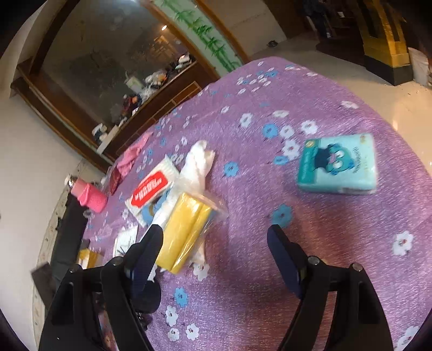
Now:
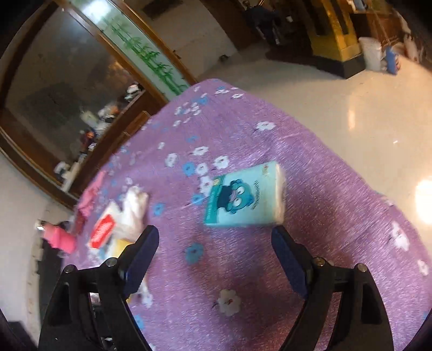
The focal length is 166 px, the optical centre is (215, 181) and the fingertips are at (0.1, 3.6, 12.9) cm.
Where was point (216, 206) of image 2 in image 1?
[314, 166]
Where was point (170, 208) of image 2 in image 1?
[246, 167]
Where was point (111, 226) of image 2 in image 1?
[161, 184]
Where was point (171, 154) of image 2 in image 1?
[245, 114]
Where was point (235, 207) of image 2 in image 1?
[335, 168]
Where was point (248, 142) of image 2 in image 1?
[335, 114]
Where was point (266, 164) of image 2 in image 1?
[362, 134]
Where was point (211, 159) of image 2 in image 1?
[297, 123]
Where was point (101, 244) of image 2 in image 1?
[145, 202]
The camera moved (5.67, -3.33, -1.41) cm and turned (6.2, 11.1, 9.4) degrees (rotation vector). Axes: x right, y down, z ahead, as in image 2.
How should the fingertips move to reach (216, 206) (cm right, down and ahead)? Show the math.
Match in image 1: (314, 166)
Lens distortion: too large to triangulate
Depth ≈ 15.6 cm
Right of the camera = (x - centre x) * depth / focal length = (216 - 215) * 15.6 / 166 = 0.1 cm
Down from the camera = (y - centre y) * depth / focal length = (206 - 181) * 15.6 / 166 = 2.3 cm
From the fingertips = (right, down, depth) - fingertips = (0.1, 2.3, 15.6) - (0.1, 3.6, 12.9) = (0.0, -1.3, 2.7) cm
Between the fingers? no
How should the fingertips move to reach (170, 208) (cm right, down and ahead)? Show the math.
Match in image 1: (246, 167)
Lens distortion: small
With the camera's turn undone = (246, 167) rotated by (-6.2, -11.1, -9.4) degrees = (212, 183)
Parallax in x = 212 - 170 = 42 px
Pixels from centre = 212 - 215 = -3 px
Depth = (focal length * move right - pixels from centre * move ahead) / parallax = (166 * 5.67 - (-3) * (-1.41)) / 42 = (941.22 - 4.23) / 42 = 936.99 / 42 = 22.3 cm
Right of the camera ≈ -6.3 cm
Down from the camera ≈ 3.7 cm
From the fingertips = (right, down, depth) - fingertips = (-6.3, 3.7, 22.3) - (0.1, 3.6, 12.9) = (-6.4, 0.1, 9.4) cm
Between the fingers? no
